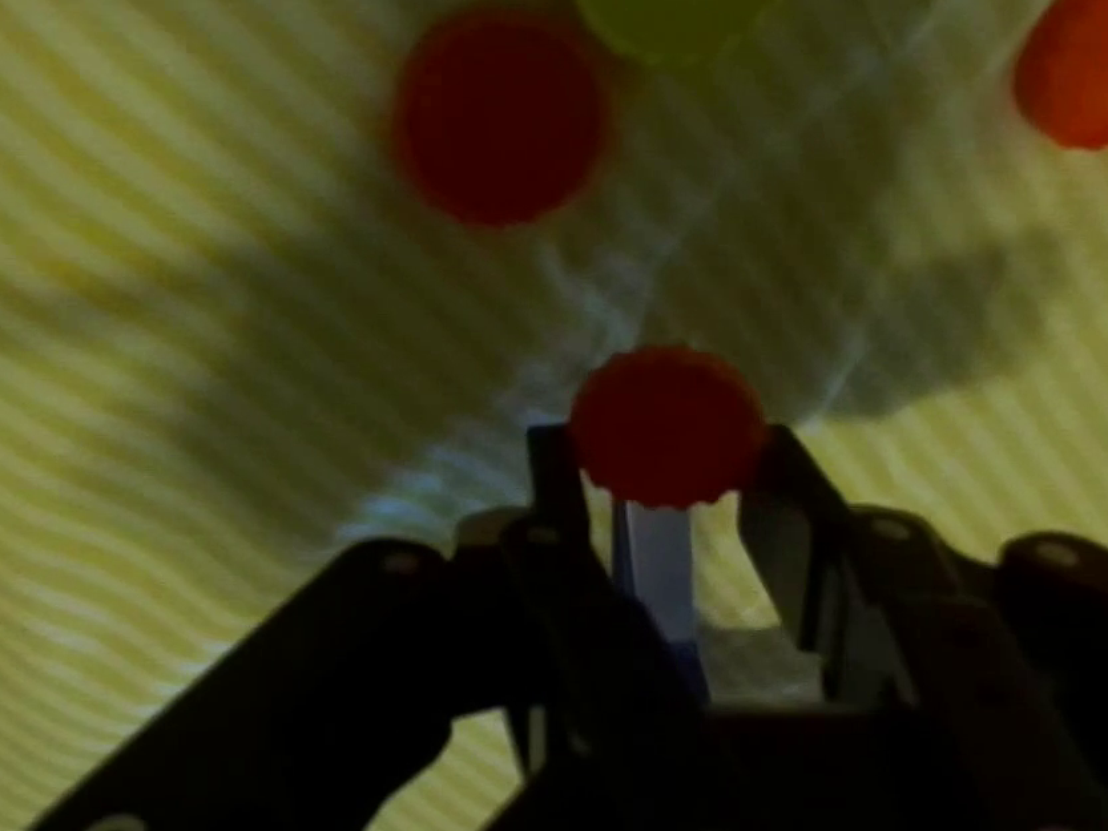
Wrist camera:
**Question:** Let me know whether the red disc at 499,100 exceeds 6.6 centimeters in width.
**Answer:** no

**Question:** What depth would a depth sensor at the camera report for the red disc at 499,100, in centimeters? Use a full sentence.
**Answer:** The estimated depth of the red disc at 499,100 from the camera is 14.1 centimeters.

